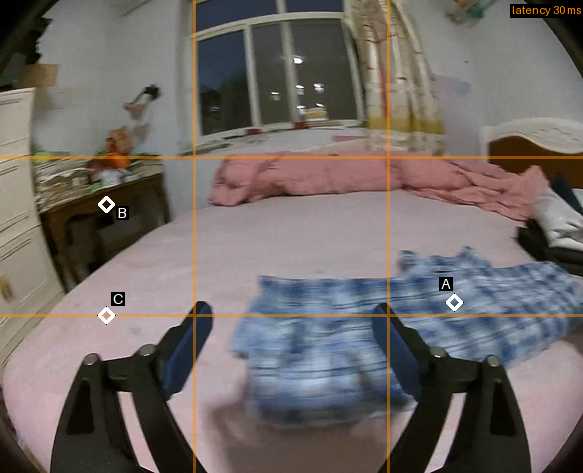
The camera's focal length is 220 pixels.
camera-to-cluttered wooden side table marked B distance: 87.3 centimeters
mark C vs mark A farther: mark C
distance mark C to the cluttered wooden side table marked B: 93.6 centimeters
